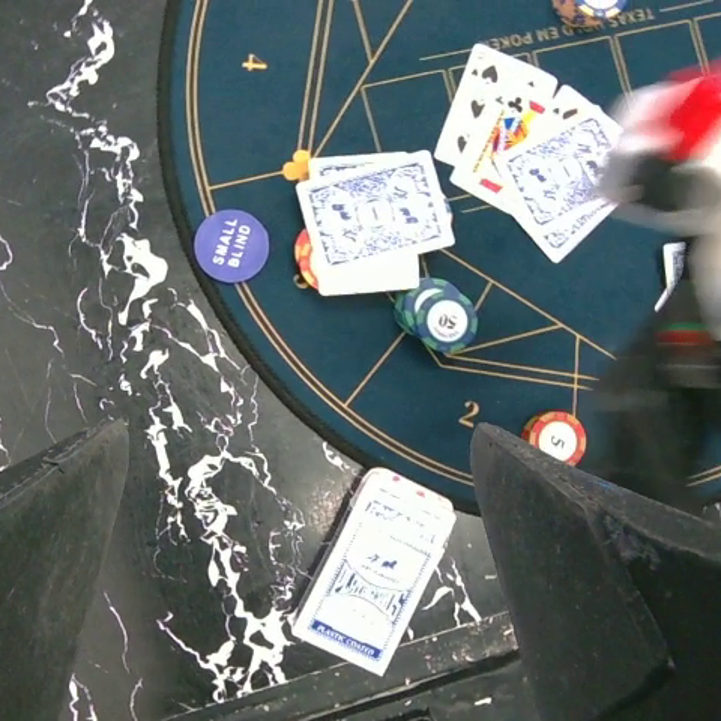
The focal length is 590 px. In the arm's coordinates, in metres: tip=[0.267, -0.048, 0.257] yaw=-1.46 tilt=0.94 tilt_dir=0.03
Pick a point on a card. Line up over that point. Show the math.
Card: at (494, 78)
Spot straight below the gripper: (263, 413)
Error right in the image ≈ 0.158 m
Error up in the image ≈ 0.232 m
Image right, in the arm's axes = (cos(yaw), sin(yaw)) = (cos(-1.46), sin(-1.46)) = (0.111, -0.994)
Image up, in the arm's axes = (-sin(yaw), cos(yaw)) = (0.994, 0.111)
Move = error right × image right + error up × image up = 0.158 × (0.111, -0.994) + 0.232 × (0.994, 0.111) = (0.248, -0.131) m
Target = tip + move = (0.267, -0.048) + (0.248, -0.131) = (0.515, -0.179) m
Length of the move = √(0.248² + (-0.131)²) = 0.280 m
Lined up before the move (within 0.02 m)? 0.280 ≥ 0.02, so no
